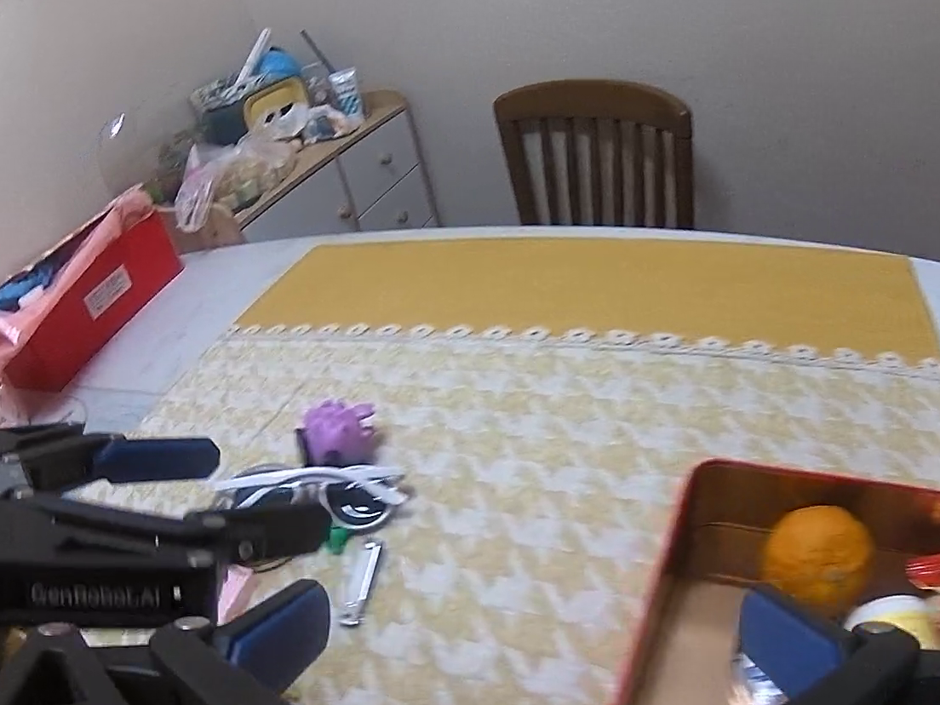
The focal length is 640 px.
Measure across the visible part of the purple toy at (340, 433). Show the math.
Actual size ≈ 5.4 cm
Edges: (297, 433), (375, 433)
Size in pixels = 375 - 297 = 78 px
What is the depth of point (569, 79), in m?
1.071
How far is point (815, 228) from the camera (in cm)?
119.0
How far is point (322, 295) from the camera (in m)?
0.638
